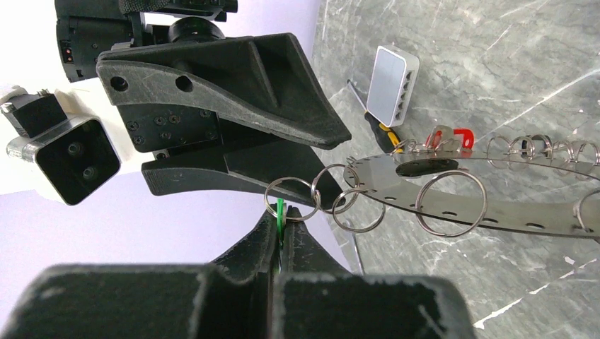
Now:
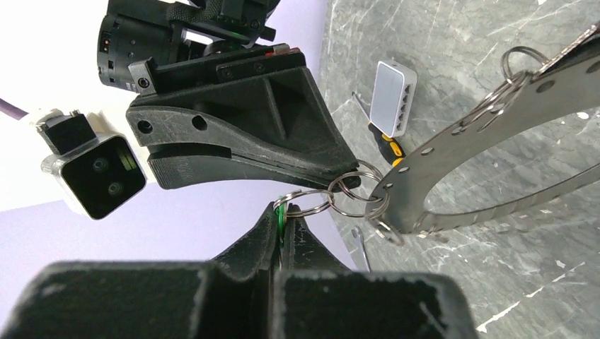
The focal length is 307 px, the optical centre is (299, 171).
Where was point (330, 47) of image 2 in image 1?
[325, 32]
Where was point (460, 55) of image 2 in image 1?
[469, 39]
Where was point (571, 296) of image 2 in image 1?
[579, 294]
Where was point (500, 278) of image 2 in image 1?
[502, 274]
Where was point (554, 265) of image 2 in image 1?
[562, 261]
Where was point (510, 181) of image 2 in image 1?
[517, 174]
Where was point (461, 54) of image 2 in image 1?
[470, 37]
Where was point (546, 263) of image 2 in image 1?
[553, 259]
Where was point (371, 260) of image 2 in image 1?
[362, 254]
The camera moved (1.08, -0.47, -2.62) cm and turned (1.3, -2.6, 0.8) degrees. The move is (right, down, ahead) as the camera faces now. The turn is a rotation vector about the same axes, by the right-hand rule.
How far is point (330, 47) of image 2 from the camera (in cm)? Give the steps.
Match in image 1: (325, 32)
Lens distortion: small
Without the rotation = (325, 32) rotated by (-1.3, 2.6, -0.8) degrees = (337, 39)
Parallax in y = 39 - 47 = -8 px, too small to triangulate
Estimated depth ≈ 65.6 cm
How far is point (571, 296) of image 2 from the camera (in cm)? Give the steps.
Match in image 1: (579, 294)
Lens distortion: small
Without the rotation = (579, 294) rotated by (-1.3, 2.6, -0.8) degrees = (610, 304)
Parallax in x = 610 - 571 = 39 px
Pixels from centre = 610 - 299 = 311 px
Depth = (focal length × move right - pixels from centre × move ahead) / parallax = (307 × 1.08 - 311 × (-2.62)) / 39 = (331.56 - (-814.82)) / 39 = 1146.38 / 39 = 29.4 cm
